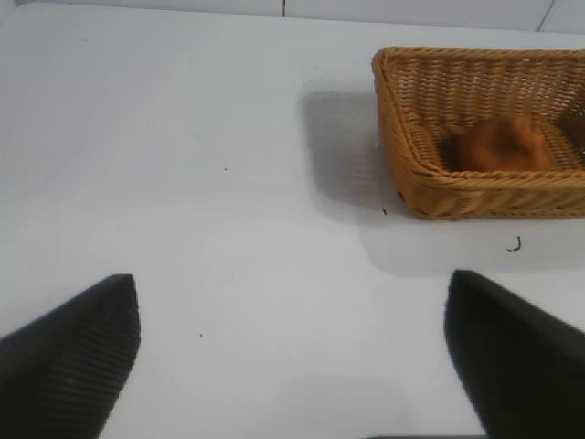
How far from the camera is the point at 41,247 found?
413mm

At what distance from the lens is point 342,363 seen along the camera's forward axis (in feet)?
1.22

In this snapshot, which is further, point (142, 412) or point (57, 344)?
point (142, 412)

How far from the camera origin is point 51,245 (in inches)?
16.35

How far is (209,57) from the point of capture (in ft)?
1.99

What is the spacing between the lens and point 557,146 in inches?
21.02

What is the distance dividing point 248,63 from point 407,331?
0.39m

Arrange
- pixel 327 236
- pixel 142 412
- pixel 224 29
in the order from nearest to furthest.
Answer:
pixel 142 412 < pixel 327 236 < pixel 224 29

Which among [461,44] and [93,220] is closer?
[93,220]

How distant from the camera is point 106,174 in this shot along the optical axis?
18.55 inches

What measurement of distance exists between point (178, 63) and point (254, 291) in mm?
334

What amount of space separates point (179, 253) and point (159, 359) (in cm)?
9.6

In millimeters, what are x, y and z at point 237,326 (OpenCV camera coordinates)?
(-49, 97, 384)

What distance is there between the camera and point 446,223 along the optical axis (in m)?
0.47

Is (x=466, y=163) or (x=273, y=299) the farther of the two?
(x=466, y=163)

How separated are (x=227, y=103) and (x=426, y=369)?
35.8 cm

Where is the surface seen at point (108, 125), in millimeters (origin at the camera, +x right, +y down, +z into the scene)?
(-205, -88, 514)

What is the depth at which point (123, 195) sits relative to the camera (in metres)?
0.46

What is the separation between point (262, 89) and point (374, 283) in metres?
0.29

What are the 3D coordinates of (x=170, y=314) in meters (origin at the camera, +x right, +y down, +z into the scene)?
(-0.104, 0.087, 0.385)

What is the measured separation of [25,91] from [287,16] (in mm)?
357

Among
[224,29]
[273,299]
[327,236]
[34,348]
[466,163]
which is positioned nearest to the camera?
[34,348]

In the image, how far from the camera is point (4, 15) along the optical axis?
0.62m
